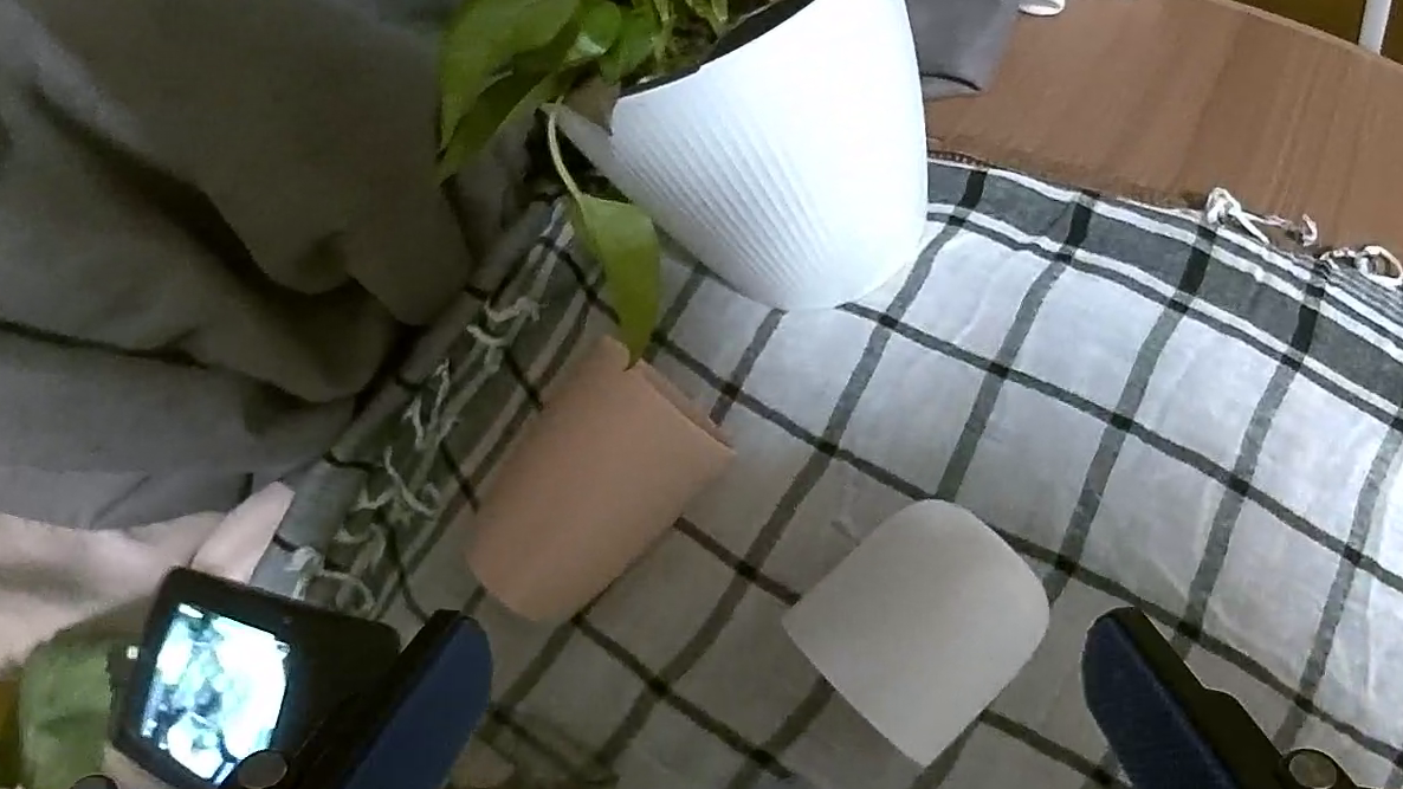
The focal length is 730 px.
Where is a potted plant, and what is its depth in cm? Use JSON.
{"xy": [725, 150], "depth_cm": 22.1}
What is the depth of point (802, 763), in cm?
24.6
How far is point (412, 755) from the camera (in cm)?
7.9
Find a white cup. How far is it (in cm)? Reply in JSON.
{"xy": [923, 626], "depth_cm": 19.6}
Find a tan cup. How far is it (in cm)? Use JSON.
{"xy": [600, 477], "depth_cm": 26.2}
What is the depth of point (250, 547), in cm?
34.4
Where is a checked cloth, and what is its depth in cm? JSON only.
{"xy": [1382, 530], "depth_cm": 19.9}
